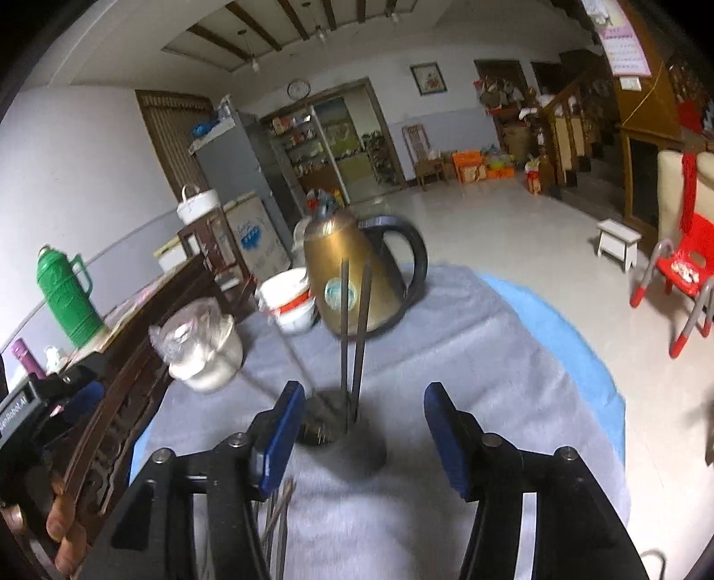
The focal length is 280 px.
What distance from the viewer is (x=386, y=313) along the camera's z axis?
1.498ft

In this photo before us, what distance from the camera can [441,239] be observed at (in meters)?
2.184

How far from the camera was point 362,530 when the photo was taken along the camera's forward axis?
223 mm

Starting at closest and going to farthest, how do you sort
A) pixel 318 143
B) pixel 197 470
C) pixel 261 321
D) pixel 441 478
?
pixel 197 470 < pixel 441 478 < pixel 261 321 < pixel 318 143

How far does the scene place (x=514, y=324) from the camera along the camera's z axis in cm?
37.4

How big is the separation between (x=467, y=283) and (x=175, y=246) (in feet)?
5.787

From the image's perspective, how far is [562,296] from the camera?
1185 millimetres

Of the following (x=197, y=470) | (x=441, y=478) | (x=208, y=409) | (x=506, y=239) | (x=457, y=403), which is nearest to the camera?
(x=197, y=470)

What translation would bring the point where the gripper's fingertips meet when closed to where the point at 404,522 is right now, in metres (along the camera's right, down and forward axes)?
(0.042, 0.177, 0.089)

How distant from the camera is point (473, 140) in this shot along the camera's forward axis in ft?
11.835

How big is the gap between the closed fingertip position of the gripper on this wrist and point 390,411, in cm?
23.6

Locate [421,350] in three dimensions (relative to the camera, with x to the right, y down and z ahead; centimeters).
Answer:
(9.2, 5.5, 41.4)

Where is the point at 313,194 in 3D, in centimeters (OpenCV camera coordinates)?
(-73.8, -185.5, 392.3)

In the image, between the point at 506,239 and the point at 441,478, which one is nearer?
the point at 441,478

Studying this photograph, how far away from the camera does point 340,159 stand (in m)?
4.208

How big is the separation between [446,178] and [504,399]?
4.266m

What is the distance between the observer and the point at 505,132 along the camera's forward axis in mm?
3339

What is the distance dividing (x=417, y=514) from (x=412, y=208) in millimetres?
3323

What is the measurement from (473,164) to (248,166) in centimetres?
306.9

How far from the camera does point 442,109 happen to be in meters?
3.372

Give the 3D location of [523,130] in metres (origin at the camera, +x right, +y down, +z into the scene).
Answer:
(2.551, -2.909, 3.024)

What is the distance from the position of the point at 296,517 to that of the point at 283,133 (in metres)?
4.848

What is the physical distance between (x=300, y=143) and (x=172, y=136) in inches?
95.03

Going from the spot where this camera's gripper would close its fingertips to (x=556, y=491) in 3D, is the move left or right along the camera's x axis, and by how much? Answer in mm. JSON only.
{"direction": "right", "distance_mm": 54}

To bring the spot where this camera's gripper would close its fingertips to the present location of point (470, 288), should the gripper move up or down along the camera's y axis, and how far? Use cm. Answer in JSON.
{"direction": "up", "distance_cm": 8.5}

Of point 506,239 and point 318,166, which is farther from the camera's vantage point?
point 318,166

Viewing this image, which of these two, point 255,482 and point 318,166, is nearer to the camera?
point 255,482
